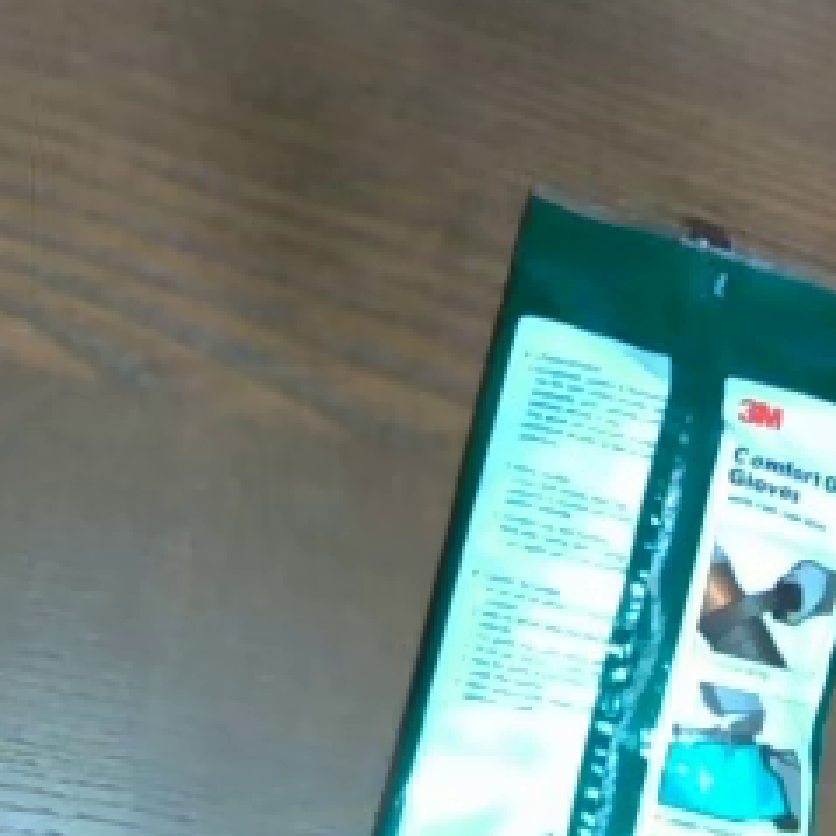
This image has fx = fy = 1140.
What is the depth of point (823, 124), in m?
0.406
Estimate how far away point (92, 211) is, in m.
0.345
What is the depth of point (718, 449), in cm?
36.8
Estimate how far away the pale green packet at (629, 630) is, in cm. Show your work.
Actual span ≈ 12.9 cm
Edge pixels: (438, 585), (829, 678)
Span in pixels = √((829 − 438)² + (678 − 585)²) = 402 px
Depth = focal length × actual span ÷ span in pixels = 1140 × 12.9 ÷ 402 = 36.6 cm
